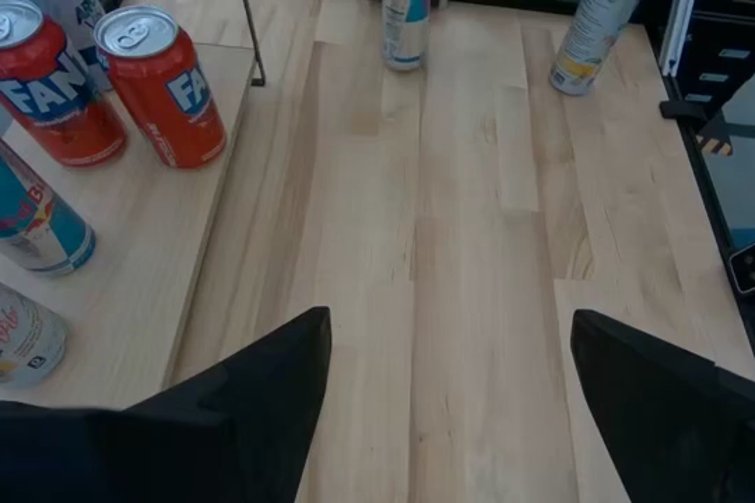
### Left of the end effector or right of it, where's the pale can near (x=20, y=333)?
Left

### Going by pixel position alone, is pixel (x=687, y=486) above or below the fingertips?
Below

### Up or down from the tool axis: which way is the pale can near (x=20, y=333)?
Down

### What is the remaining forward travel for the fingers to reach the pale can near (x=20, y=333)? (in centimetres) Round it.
15 cm

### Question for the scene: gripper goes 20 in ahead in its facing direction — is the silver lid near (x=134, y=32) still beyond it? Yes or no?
No

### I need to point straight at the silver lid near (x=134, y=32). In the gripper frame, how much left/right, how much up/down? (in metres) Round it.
0.22 m left / 0.10 m up

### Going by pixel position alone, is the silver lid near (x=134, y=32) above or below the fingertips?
Above

